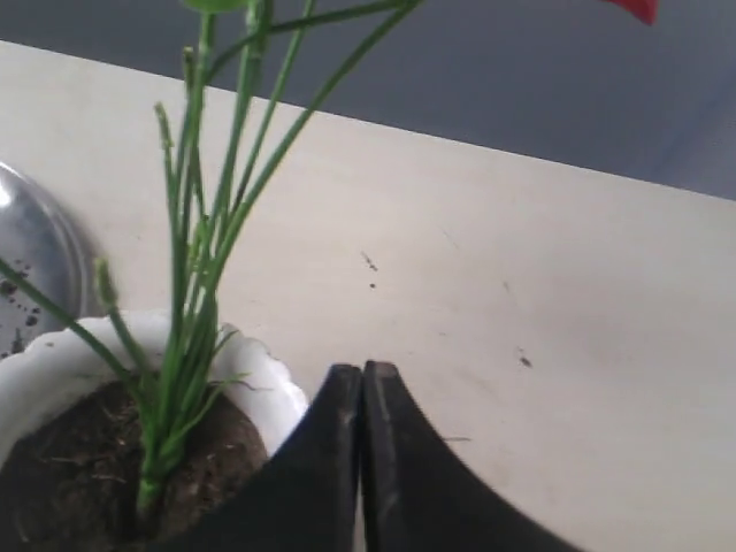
Estimate the extra distance from the camera to the dark soil seen at x=81, y=466 compared with the spot at pixel x=355, y=406. (in inches) ~4.4 inches
please estimate depth for the white scalloped pot seen at x=274, y=390
(in inches) ~8.6 inches
Is distance camera to the spot at pixel x=221, y=145 smaller than 10 inches? nope
